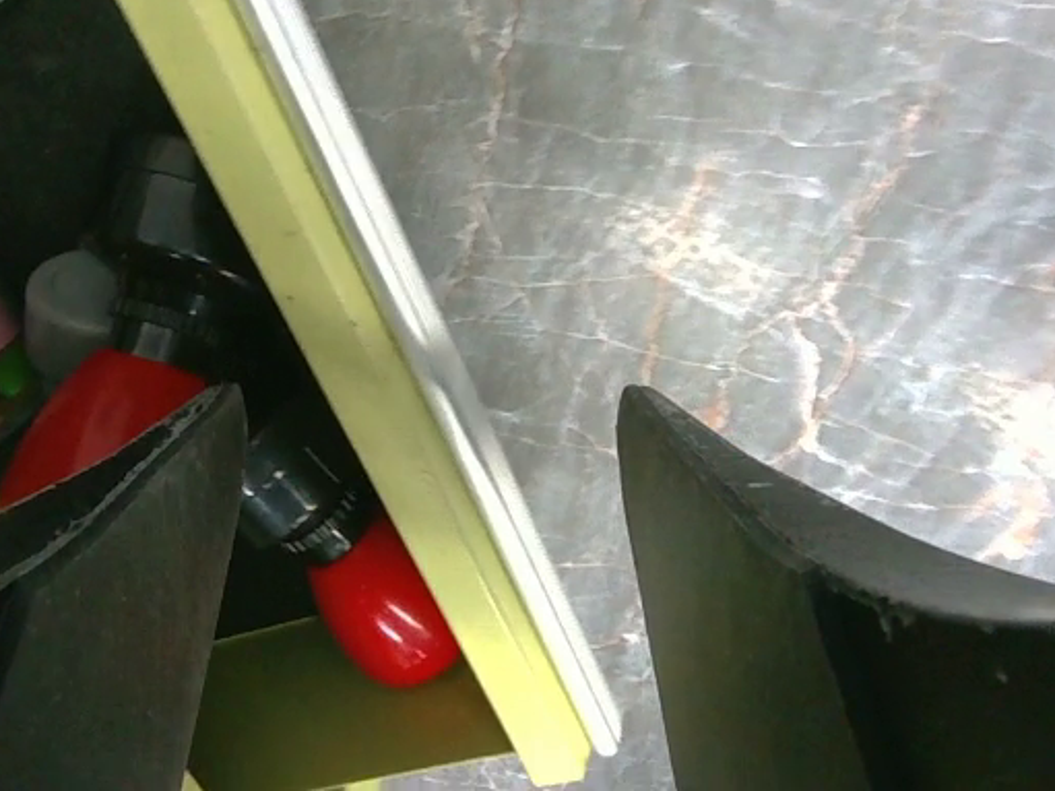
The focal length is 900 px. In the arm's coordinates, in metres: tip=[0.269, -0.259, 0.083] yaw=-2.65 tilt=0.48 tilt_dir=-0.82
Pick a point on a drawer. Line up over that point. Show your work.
Drawer: at (302, 728)
Where the gripper would land: (429, 409)
Gap right in the image ≈ -0.035 m
Gap up in the image ≈ -0.101 m
Image right, in the arm's axes = (cos(yaw), sin(yaw)) = (cos(-2.65), sin(-2.65)) = (-0.882, -0.472)
Image up, in the arm's axes = (-sin(yaw), cos(yaw)) = (0.472, -0.882)
Move = gap right * image right + gap up * image up = -0.035 * (-0.882, -0.472) + (-0.101) * (0.472, -0.882) = (-0.017, 0.106) m
New position = tip + move = (0.269, -0.259) + (-0.017, 0.106) = (0.252, -0.153) m
Length of the move = sqrt((-0.017)^2 + 0.106^2) = 0.107 m
Lined up before moving (within 0.02 m)? 0.107 >= 0.02, so no
